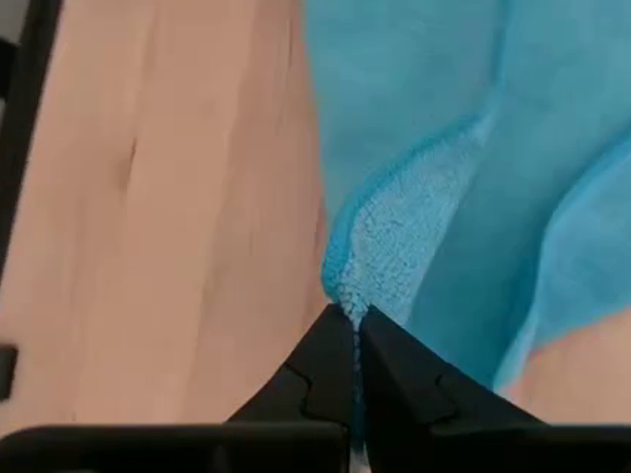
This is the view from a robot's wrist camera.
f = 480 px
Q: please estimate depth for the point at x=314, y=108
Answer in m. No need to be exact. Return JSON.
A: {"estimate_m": 0.21}
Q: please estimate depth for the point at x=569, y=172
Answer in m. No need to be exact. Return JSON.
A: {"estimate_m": 0.19}
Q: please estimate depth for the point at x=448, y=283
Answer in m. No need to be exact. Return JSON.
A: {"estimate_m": 0.19}
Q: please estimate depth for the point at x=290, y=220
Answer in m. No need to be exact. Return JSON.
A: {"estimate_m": 0.21}
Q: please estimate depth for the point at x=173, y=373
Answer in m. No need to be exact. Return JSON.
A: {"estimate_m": 0.21}
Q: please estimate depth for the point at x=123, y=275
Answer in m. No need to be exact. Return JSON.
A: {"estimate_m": 0.22}
